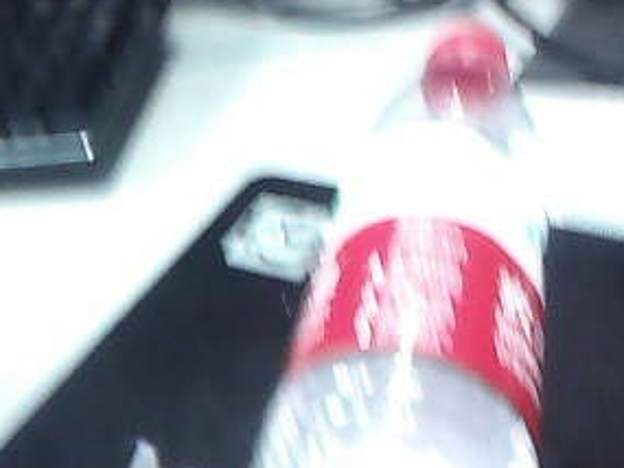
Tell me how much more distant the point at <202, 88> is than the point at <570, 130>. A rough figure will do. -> 8cm.
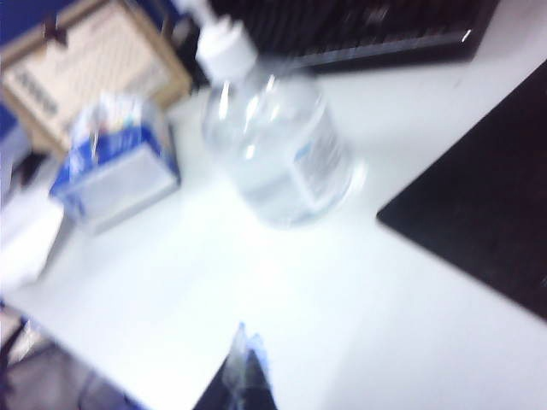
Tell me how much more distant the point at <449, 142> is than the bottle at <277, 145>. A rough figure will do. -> 4cm.
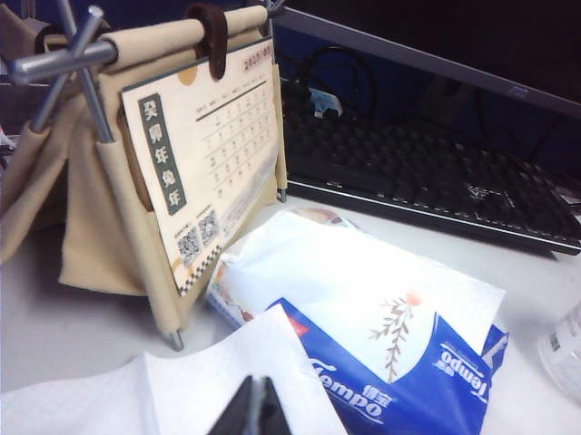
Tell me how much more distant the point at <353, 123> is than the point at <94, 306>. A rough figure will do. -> 23cm.
